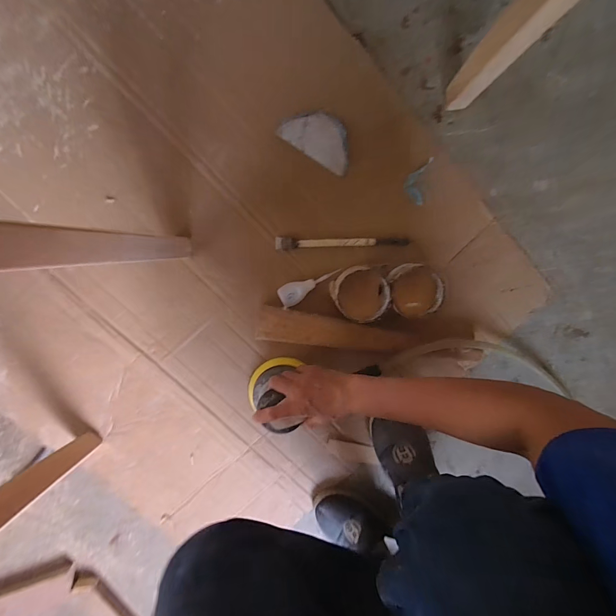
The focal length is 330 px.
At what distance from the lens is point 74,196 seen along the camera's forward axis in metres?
0.490

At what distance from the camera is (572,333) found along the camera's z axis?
572 millimetres

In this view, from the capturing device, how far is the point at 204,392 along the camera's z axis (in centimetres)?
55.8

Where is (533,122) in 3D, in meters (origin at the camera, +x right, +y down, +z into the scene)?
(0.346, -0.285, 0.508)

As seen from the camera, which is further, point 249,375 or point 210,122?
point 249,375

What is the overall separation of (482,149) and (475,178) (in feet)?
0.147

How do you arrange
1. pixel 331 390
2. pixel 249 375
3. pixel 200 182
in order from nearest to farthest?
1. pixel 331 390
2. pixel 200 182
3. pixel 249 375

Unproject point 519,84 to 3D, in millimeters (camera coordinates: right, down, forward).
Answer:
(323, -341, 506)

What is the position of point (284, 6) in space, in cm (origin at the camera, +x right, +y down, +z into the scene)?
(-3.2, -42.1, 46.2)

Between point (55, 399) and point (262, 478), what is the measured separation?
36.5 centimetres

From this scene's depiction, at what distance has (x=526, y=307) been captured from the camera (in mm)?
555

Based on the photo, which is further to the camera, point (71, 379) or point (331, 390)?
point (71, 379)

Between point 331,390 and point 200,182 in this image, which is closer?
point 331,390

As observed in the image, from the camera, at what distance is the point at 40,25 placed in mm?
453

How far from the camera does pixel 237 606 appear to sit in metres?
0.279

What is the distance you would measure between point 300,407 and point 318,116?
1.374 feet

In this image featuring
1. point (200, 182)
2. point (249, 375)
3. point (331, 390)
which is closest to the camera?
point (331, 390)

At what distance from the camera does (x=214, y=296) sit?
0.534 m

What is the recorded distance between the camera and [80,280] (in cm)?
50.6

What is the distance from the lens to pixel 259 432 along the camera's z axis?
1.891 feet

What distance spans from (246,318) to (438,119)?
430mm

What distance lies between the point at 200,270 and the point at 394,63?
423 millimetres

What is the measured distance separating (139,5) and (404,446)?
756mm
